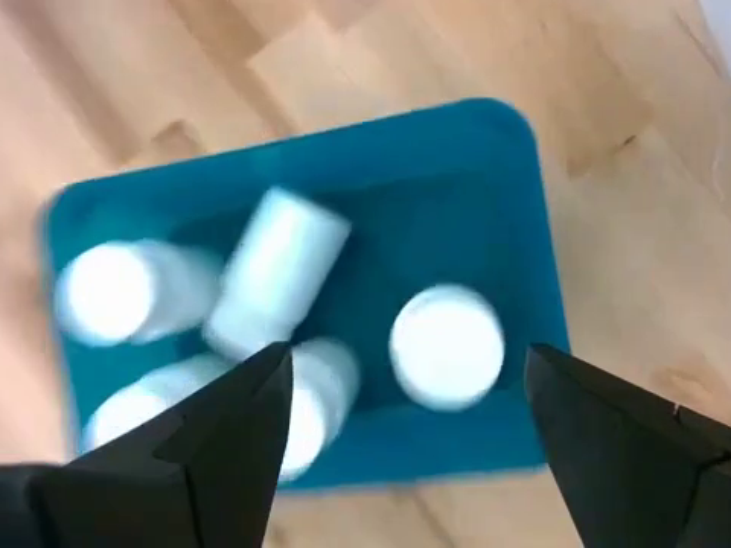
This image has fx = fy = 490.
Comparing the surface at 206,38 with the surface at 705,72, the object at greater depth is the surface at 206,38.
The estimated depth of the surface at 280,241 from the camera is one hundred ninety-eight millimetres.
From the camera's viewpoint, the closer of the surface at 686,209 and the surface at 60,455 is the surface at 686,209.
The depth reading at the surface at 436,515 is two hundred thirty-two millimetres.
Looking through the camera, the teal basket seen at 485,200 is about two hundred twenty-eight millimetres away.
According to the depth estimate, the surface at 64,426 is two hundred fifty-eight millimetres from the camera.
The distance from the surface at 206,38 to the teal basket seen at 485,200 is one hundred sixty millimetres.
